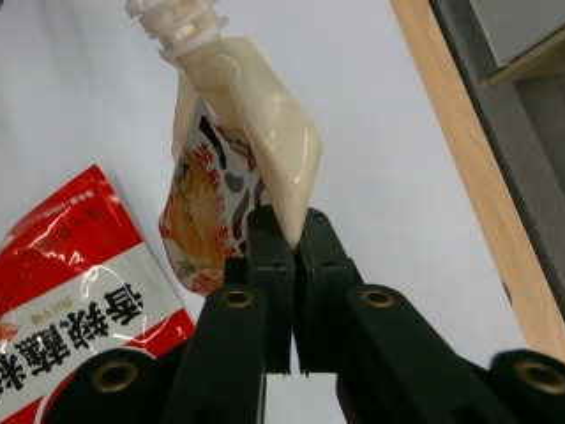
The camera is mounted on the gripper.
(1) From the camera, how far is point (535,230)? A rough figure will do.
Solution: 135 cm
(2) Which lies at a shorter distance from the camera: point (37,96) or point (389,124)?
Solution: point (37,96)
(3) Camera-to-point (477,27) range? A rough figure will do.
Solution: 142 cm
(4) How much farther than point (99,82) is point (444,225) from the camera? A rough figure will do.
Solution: 10 cm
